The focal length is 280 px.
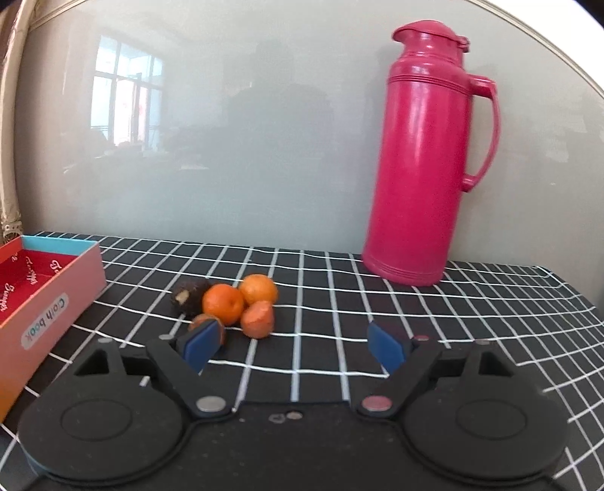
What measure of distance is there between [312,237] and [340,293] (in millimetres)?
159

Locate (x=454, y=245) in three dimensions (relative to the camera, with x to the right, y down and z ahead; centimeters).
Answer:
(30.1, -2.1, 47.4)

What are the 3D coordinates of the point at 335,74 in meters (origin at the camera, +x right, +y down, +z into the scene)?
(0.062, -0.284, 0.371)

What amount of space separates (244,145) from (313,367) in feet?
1.131

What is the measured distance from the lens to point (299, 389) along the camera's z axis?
0.646 ft

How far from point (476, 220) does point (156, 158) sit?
59.2 centimetres

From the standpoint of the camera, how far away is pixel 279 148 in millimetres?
418

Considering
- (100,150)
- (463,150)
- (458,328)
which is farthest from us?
(100,150)

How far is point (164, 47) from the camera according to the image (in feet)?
1.130

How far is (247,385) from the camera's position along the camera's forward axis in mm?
196

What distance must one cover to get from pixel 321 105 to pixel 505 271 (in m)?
0.453

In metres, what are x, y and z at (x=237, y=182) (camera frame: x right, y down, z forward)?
(-0.093, -0.121, 0.439)

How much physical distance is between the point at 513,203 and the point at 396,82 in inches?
14.14

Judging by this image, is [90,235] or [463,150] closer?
[463,150]

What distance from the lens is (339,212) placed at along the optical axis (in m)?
0.456

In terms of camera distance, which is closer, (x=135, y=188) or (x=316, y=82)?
(x=316, y=82)

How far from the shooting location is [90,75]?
13.74 inches

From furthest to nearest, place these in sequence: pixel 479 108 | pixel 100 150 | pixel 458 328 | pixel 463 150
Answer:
pixel 100 150 → pixel 479 108 → pixel 463 150 → pixel 458 328

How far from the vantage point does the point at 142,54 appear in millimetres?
345

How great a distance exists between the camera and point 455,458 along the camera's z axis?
3.6cm

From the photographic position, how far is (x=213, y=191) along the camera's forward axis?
17.47 inches

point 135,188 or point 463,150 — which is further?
point 135,188

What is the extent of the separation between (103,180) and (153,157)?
0.124 m
